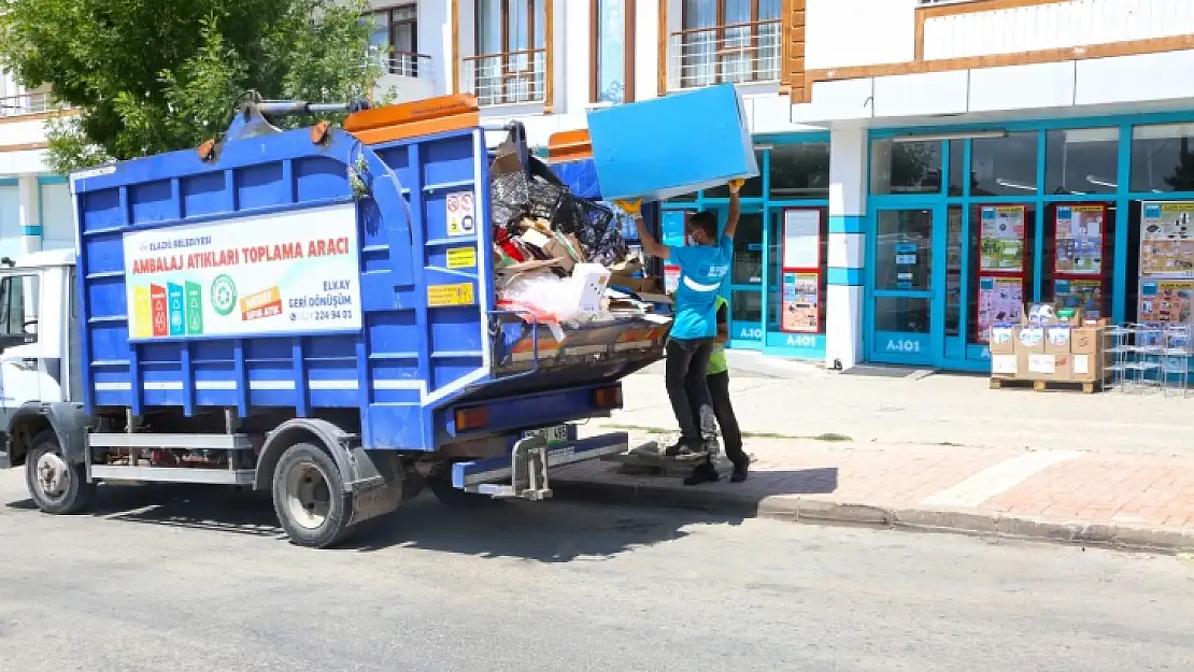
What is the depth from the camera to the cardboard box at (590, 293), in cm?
729.3
